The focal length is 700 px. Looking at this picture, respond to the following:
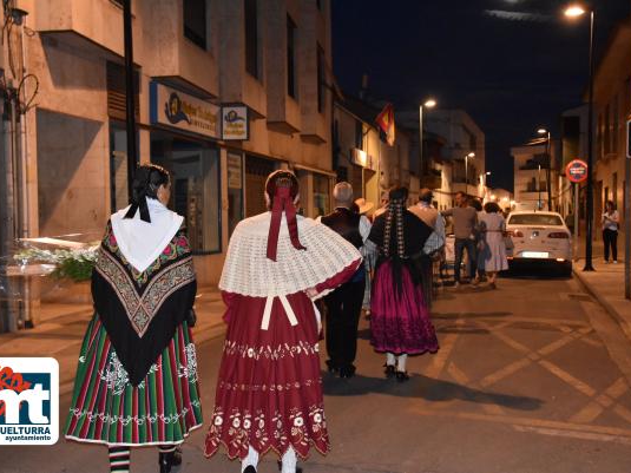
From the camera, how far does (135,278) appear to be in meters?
4.04

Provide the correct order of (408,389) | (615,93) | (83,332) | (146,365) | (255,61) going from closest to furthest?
1. (146,365)
2. (408,389)
3. (83,332)
4. (255,61)
5. (615,93)

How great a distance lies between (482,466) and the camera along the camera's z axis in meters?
4.56

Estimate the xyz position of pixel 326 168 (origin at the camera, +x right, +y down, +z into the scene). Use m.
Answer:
(0.42, -2.69, 27.56)

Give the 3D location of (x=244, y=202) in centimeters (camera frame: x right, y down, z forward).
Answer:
(-190, -92, 1881)

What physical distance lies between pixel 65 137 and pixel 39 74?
2087mm

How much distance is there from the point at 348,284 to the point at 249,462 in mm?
2989

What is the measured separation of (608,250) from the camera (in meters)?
20.8

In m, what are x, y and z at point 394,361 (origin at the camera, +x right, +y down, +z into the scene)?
(0.81, 1.29, 7.23)

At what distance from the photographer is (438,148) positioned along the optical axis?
212 feet

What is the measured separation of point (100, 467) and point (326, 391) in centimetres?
245

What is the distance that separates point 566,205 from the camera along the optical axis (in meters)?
57.0

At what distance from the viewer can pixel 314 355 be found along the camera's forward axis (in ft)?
14.2

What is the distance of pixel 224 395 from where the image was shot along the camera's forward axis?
4.28 meters

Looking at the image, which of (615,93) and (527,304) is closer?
(527,304)

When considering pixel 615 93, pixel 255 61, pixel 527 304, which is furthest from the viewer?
pixel 615 93

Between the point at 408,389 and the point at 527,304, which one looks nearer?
the point at 408,389

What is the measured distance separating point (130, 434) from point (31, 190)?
274 inches

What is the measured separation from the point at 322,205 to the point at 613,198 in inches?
440

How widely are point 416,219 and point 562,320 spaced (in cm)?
500

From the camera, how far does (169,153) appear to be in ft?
52.0

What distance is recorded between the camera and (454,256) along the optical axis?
15655mm

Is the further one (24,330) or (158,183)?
(24,330)
